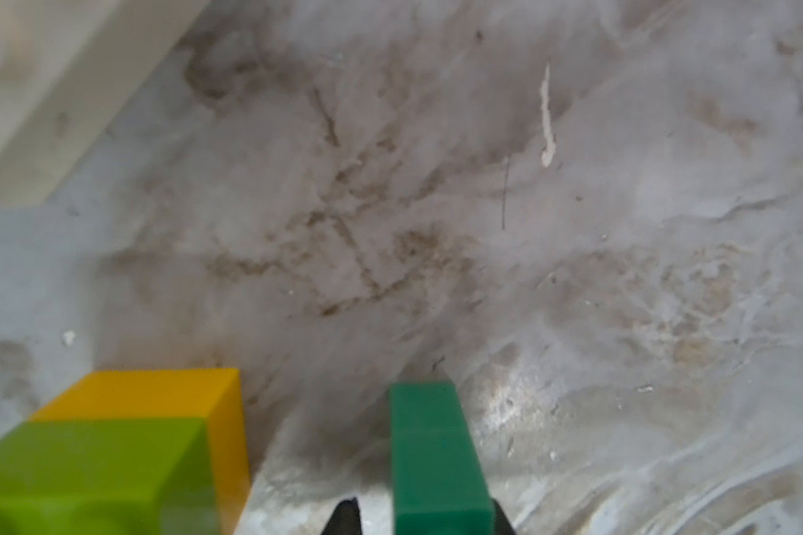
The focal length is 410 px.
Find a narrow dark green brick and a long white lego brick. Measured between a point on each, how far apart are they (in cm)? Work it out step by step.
Narrow dark green brick: at (442, 492), depth ≈ 6.6 cm
Long white lego brick: at (11, 11), depth ≈ 5.7 cm
Offset in the image plane ≈ 8.9 cm
Depth offset = 6.6 - 5.7 = 0.9 cm
Total distance = sqrt(offset in the image plane^2 + depth offset^2) = sqrt(8.9^2 + 0.9^2) = 8.9 cm
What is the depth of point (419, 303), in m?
0.09
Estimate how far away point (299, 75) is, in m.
0.08
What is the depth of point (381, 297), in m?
0.09
